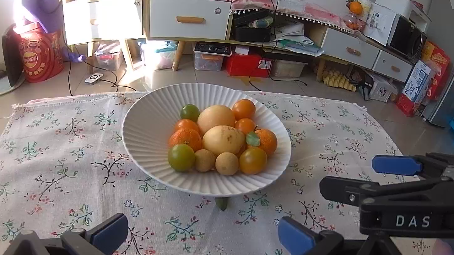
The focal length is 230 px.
Q1. Explaining to a person looking back at the camera: is the small green leaf at x=253, y=140 on their left or right relative to the green tomato at x=181, y=154?
A1. Left

Q2. If a laser pointer held at the small green leaf at x=253, y=140 put its dot on the green tomato at x=181, y=154, in which direction across the image was it shining, left or right?
A2. Left

Q3. If the robot grabbed at the view's centre and missed the white ribbed plate at x=150, y=120, on which side of the white ribbed plate at x=150, y=120 did that attempt land, right or left?
A3. Right

Q4. Facing the lens head-on, would the white ribbed plate at x=150, y=120 be off to your left or right?
A4. Right

